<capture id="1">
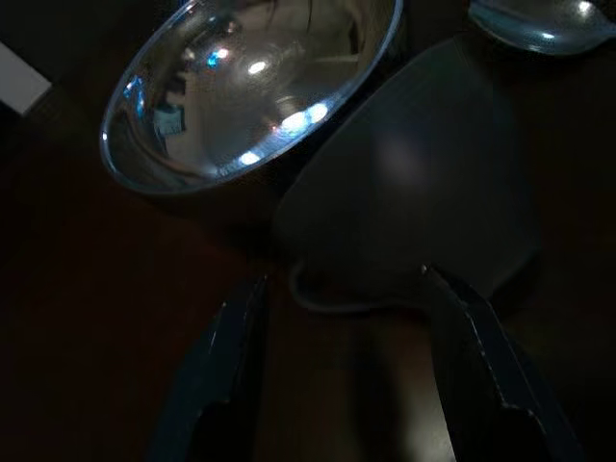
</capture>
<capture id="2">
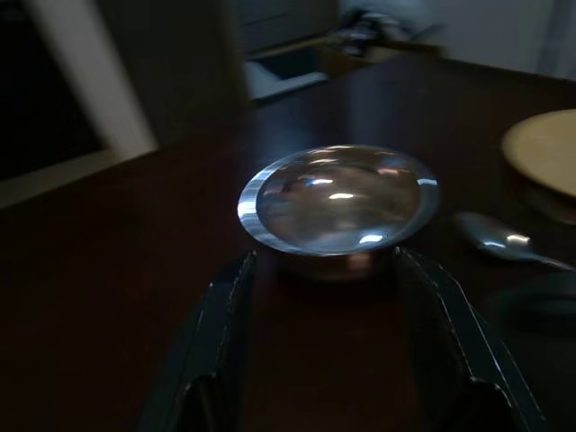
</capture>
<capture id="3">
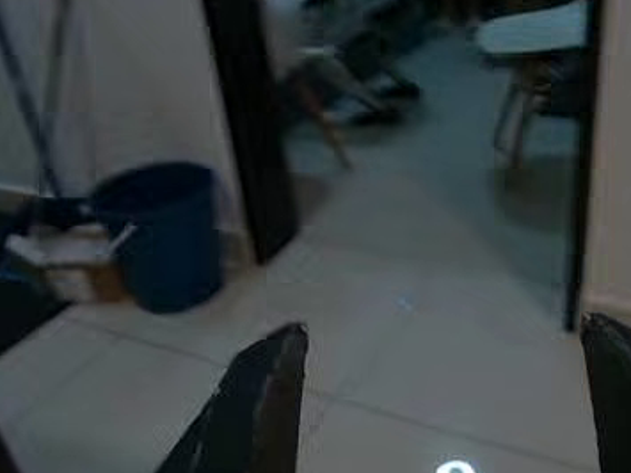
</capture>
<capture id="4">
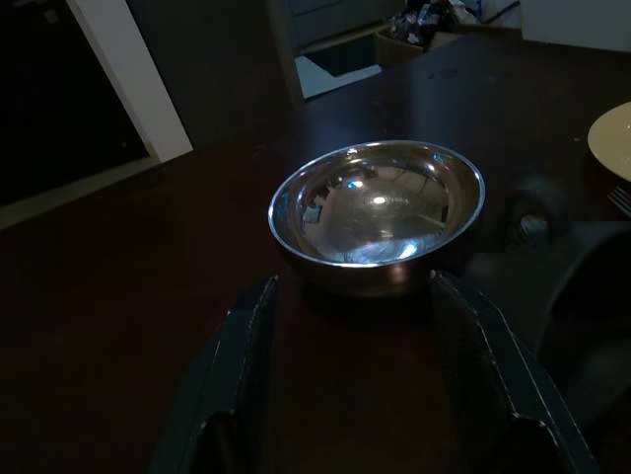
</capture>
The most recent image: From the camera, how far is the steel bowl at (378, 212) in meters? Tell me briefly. Depth: 0.341 m.
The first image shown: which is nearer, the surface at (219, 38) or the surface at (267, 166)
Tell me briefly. It's the surface at (267, 166).
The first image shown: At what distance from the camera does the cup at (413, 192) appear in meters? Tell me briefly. 0.107 m.
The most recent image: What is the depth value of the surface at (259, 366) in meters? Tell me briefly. That's 0.082 m.
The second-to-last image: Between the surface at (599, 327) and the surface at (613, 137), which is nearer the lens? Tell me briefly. The surface at (599, 327) is nearer.
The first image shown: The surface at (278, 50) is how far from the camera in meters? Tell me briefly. It's 0.207 m away.
